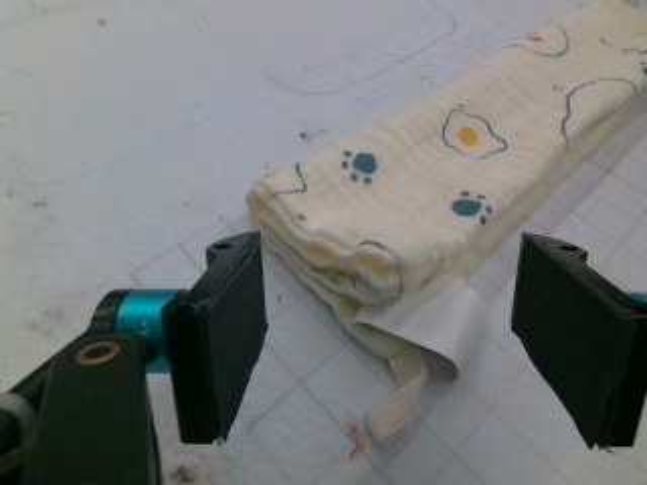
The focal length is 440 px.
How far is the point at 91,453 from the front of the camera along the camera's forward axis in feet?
0.162

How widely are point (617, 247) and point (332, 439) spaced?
0.143 metres

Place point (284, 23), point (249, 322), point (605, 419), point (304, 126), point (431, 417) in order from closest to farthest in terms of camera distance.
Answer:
point (605, 419) → point (249, 322) → point (431, 417) → point (304, 126) → point (284, 23)

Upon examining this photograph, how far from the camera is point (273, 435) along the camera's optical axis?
131 mm

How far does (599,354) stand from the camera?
0.072 meters

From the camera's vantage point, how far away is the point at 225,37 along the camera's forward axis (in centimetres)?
26.2

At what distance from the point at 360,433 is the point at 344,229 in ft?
0.211

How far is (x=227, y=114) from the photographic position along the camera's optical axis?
219mm

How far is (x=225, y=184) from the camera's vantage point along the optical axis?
0.191 m

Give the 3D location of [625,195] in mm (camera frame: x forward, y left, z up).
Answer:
(198, -143, 22)

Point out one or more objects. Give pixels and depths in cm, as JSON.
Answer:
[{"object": "white label", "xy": [429, 328], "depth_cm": 14.0}, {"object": "cloth", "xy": [445, 172], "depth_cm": 17.3}]

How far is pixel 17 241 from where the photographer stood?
6.68 inches

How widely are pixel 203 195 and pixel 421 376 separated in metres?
0.114

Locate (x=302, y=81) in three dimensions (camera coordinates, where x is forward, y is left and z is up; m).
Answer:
(0.238, 0.011, 0.087)

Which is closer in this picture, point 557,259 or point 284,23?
point 557,259

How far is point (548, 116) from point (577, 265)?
0.141 meters

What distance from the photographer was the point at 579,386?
0.076m

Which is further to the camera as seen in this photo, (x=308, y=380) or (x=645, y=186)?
(x=645, y=186)
